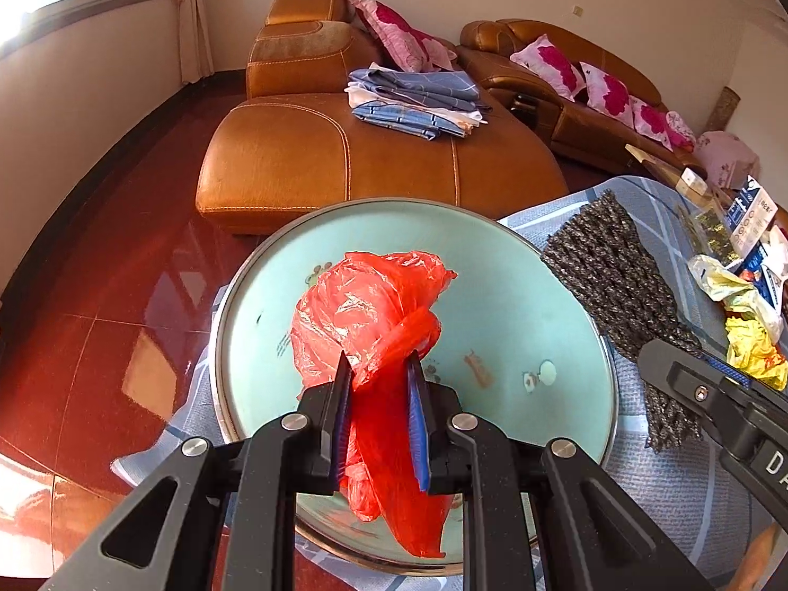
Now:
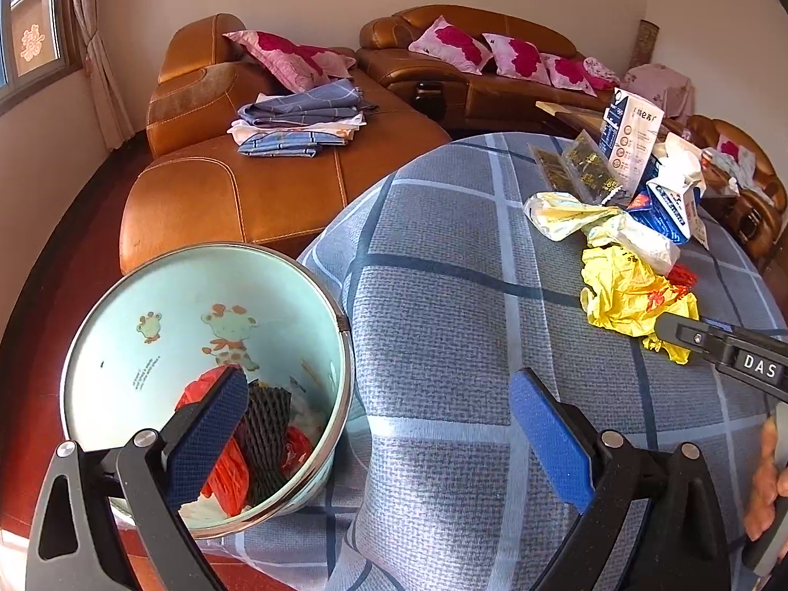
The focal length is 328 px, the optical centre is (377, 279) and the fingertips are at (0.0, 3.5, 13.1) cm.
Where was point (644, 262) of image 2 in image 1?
[768, 335]
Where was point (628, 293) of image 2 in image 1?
[756, 356]
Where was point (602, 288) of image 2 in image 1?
[745, 351]
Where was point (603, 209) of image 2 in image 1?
[745, 280]
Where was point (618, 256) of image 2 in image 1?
[756, 328]
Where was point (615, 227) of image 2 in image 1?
[751, 299]
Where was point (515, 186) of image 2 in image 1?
[674, 236]
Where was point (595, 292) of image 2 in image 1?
[739, 352]
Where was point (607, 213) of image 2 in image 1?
[747, 287]
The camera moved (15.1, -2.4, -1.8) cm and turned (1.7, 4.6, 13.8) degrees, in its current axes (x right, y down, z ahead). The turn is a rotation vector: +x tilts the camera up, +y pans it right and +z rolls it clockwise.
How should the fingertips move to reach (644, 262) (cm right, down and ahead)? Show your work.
In image 1: (768, 335)
Lens distortion: too large to triangulate
Depth by eye ≈ 16.8 cm
Right of the camera ≈ 18.1 cm
Down from the camera ≈ -1.2 cm
From the fingertips = (right, down, depth) − fingertips = (18.1, -1.2, 16.8) − (0.0, 3.5, 13.1) = (18.1, -4.7, 3.7) cm
Between the fingers? no
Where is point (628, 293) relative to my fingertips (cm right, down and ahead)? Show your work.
In image 1: (756, 356)
Lens distortion: too large to triangulate
Depth by eye ≈ 17.0 cm
Right of the camera ≈ 16.6 cm
Down from the camera ≈ 0.9 cm
From the fingertips = (right, down, depth) − fingertips = (16.6, 0.9, 17.0) − (0.0, 3.5, 13.1) = (16.6, -2.6, 3.9) cm
Between the fingers? no
